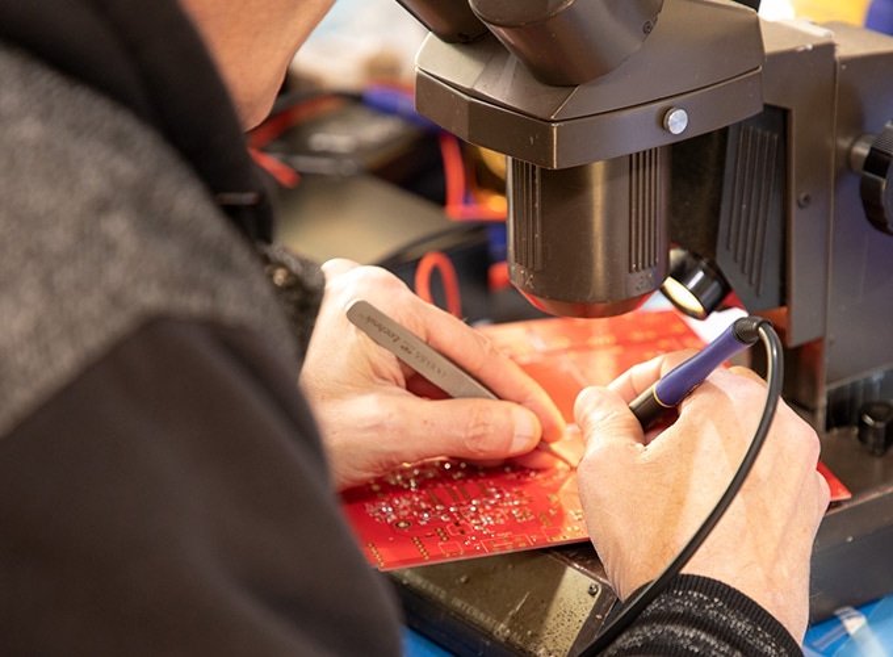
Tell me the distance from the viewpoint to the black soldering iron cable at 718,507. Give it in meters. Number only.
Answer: 0.625
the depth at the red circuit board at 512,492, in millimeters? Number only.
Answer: 740
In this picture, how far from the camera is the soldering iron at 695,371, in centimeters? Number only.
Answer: 70.2
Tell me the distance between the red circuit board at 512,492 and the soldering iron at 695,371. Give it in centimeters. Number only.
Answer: 9.4
